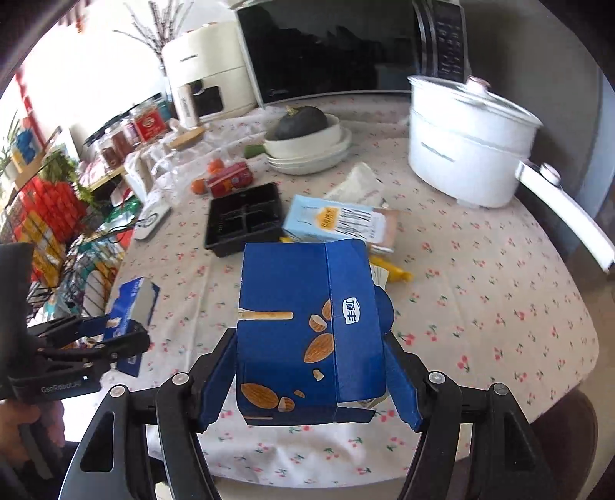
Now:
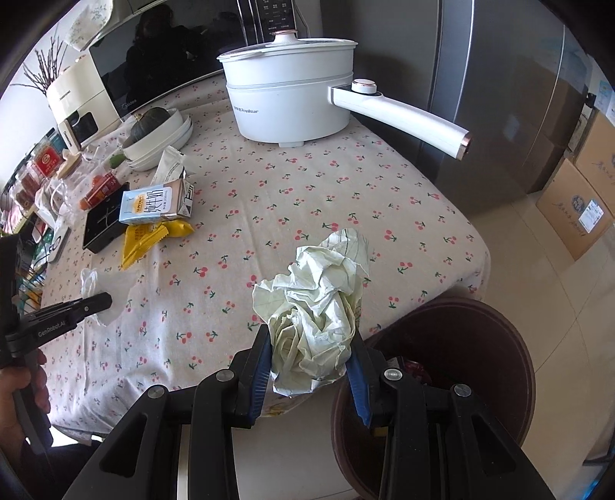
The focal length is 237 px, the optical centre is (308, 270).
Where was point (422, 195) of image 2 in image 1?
[571, 295]
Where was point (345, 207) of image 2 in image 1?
[527, 296]
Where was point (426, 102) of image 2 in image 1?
[573, 189]
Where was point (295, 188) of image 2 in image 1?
[486, 262]
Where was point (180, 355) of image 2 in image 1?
[376, 434]
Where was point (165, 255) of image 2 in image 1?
hidden
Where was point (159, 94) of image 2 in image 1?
[314, 93]
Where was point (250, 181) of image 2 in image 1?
[441, 237]
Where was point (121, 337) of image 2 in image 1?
hidden
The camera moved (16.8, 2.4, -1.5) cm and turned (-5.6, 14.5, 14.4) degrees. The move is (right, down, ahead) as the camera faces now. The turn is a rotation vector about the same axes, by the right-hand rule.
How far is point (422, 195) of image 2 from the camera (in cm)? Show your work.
Same point in image 1: (571, 295)
Lens distortion: too large to triangulate
Estimated depth ≈ 28.0 cm
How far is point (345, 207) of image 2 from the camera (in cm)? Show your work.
Same point in image 1: (527, 296)
Lens distortion: too large to triangulate
Estimated depth ≈ 27.7 cm
